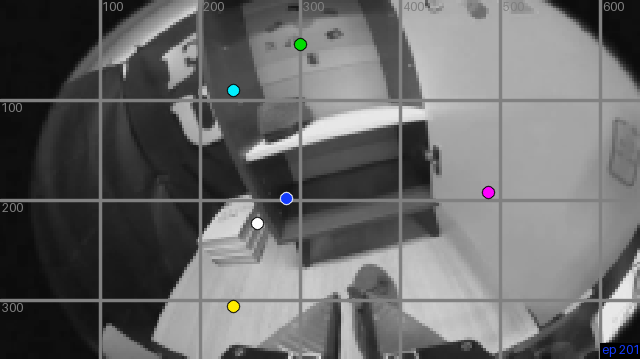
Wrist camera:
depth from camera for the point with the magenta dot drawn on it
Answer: 8.0 inches, roughly.
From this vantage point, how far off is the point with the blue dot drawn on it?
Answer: Depth: 21.1 inches.
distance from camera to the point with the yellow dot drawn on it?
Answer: Depth: 15.6 inches.
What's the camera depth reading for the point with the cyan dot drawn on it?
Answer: Roughly 14.6 inches from the viewpoint.
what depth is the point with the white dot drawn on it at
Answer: It's roughly 23.2 inches from the lens.
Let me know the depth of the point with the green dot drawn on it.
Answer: 20.0 inches or so.
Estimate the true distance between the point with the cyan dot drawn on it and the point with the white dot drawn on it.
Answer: It's about 15.8 inches.
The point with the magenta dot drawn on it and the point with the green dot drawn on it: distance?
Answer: Best guess: 23.9 inches.
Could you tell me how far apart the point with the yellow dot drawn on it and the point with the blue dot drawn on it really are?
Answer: About 12.9 inches.
